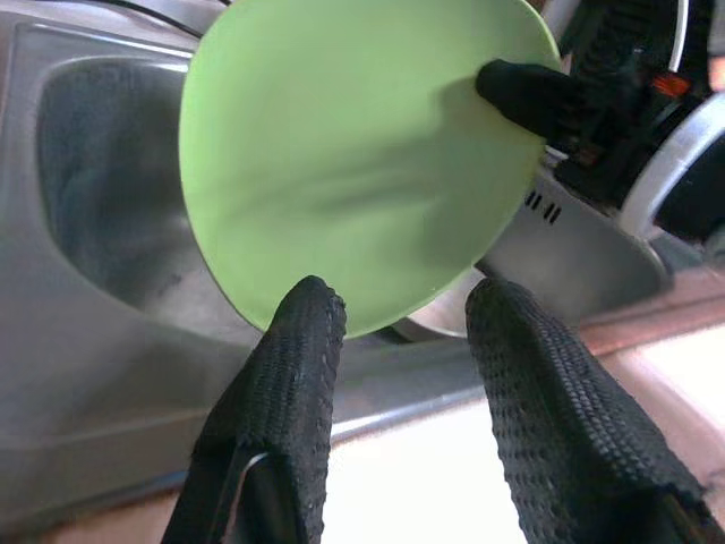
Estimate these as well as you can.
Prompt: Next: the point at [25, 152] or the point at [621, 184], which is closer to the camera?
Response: the point at [621, 184]

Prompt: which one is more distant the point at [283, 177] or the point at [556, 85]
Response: the point at [283, 177]

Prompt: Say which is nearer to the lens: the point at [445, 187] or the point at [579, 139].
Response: the point at [579, 139]

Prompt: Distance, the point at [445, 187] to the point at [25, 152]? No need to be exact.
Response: about 214mm

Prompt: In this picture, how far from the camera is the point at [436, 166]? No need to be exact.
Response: about 237mm

